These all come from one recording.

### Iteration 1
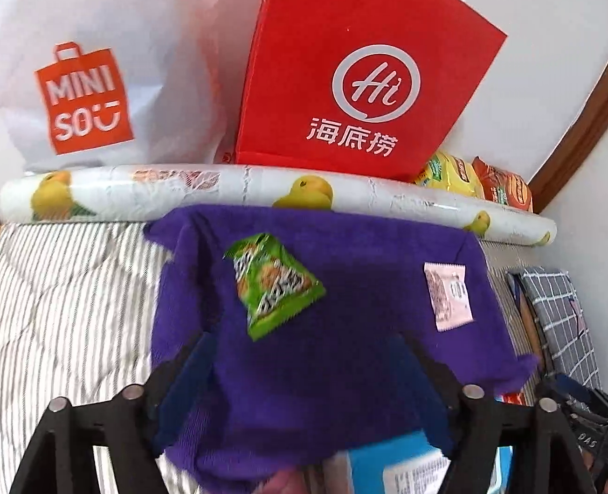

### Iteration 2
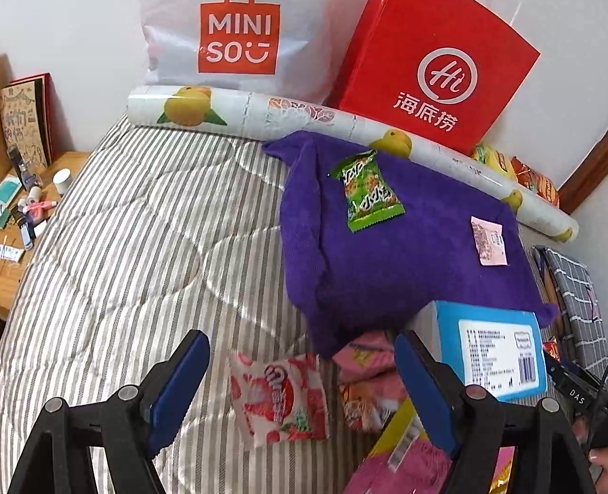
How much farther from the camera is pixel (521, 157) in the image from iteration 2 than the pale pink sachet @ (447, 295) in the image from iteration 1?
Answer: 0.221 m
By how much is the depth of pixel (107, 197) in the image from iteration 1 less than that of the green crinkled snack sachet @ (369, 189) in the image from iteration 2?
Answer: 0.072 m
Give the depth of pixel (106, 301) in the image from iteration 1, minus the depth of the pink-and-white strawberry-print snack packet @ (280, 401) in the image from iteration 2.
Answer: 0.032 m
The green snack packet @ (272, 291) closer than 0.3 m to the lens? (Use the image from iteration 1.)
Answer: yes
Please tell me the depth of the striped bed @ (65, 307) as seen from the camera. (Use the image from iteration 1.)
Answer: ~0.182 m
